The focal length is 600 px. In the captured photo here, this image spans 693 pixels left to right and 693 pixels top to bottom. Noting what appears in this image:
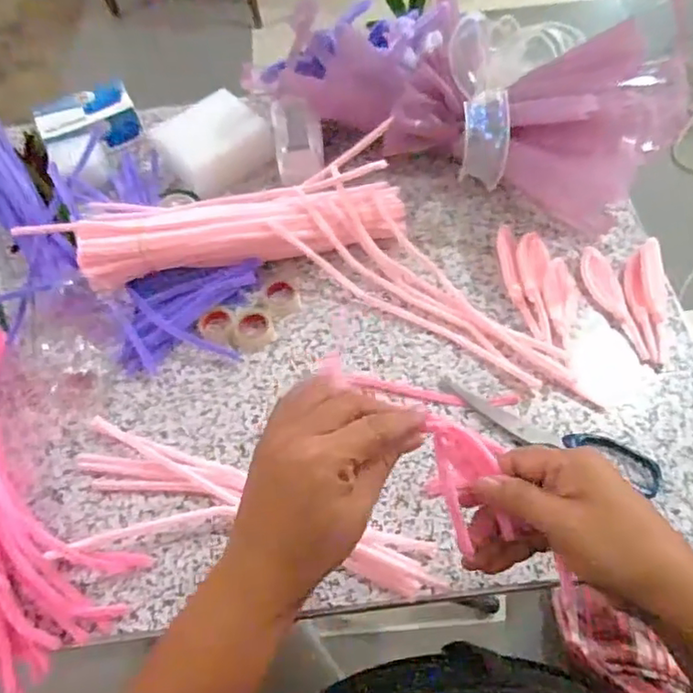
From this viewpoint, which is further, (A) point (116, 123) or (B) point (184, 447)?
(A) point (116, 123)

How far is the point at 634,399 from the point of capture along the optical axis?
49.5 cm

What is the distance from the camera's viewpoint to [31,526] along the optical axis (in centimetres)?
46.2

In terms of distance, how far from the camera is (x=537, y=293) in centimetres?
54.4

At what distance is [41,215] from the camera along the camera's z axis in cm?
59.0

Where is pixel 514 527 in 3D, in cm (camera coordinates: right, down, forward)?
(10.1, 10.9, 35.4)

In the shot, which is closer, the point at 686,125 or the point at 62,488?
the point at 62,488

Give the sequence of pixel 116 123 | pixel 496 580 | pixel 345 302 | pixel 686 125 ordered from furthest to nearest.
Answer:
1. pixel 686 125
2. pixel 116 123
3. pixel 345 302
4. pixel 496 580

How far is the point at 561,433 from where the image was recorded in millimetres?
488

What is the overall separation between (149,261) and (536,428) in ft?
1.223

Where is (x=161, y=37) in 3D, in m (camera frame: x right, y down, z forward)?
(-0.661, -1.103, 2.179)

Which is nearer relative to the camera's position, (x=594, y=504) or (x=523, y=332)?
(x=594, y=504)

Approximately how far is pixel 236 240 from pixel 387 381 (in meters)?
0.196

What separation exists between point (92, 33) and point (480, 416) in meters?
2.292

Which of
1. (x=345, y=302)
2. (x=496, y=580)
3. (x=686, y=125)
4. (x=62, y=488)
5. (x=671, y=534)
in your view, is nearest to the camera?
(x=671, y=534)

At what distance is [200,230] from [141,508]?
0.837ft

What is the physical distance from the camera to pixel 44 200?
620 mm

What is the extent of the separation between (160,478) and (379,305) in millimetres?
247

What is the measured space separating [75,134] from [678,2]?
5.957 ft

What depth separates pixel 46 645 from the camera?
0.424 meters

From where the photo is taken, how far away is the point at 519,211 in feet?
2.029

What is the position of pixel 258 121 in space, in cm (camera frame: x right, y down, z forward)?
(-9.3, -23.7, 63.9)

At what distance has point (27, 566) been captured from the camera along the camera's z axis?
1.458ft
